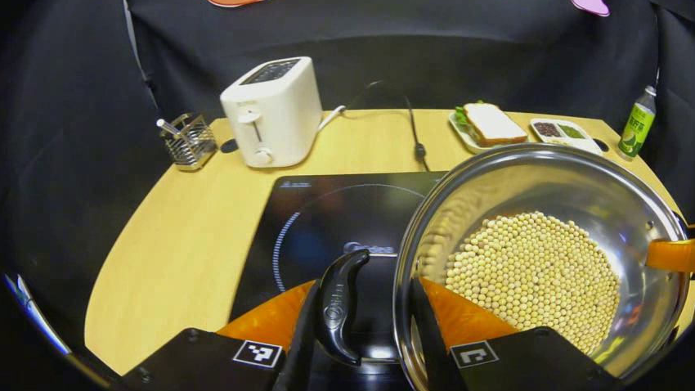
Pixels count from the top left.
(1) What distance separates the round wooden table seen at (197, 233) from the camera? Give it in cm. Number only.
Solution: 34.7
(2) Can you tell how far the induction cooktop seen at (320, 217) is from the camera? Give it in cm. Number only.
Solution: 29.6
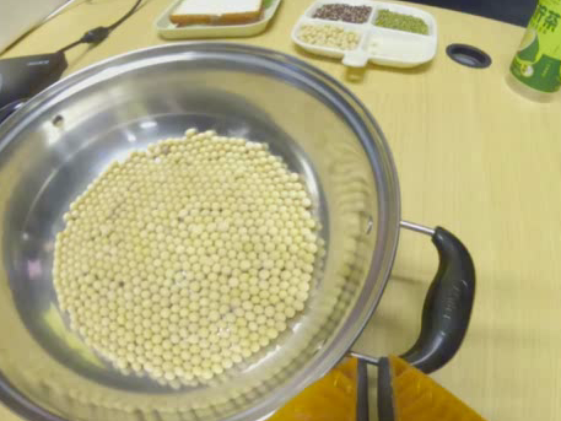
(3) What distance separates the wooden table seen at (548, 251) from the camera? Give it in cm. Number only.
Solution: 23.4
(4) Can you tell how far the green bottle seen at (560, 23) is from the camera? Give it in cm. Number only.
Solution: 25.8
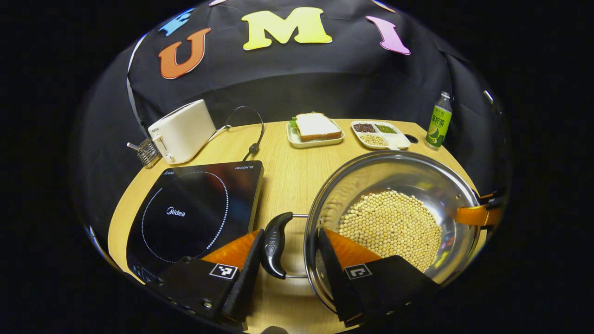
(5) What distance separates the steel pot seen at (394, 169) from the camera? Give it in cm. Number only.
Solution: 20.4
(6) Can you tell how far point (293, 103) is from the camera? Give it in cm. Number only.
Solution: 53.1
